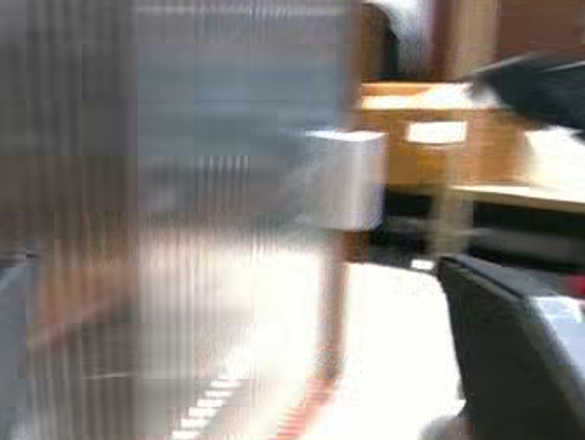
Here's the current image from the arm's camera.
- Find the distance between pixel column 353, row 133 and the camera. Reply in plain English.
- The camera is separated from pixel column 353, row 133 by 0.447 m.
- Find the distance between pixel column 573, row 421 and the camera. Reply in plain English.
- The camera is separated from pixel column 573, row 421 by 0.080 m.
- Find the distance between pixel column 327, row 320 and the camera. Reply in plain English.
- The camera is separated from pixel column 327, row 320 by 0.482 m.
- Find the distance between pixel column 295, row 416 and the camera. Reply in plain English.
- The camera is separated from pixel column 295, row 416 by 0.440 m.
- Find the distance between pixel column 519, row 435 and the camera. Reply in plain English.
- The camera is separated from pixel column 519, row 435 by 0.090 m.
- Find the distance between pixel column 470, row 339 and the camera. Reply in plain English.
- The camera is separated from pixel column 470, row 339 by 0.106 m.
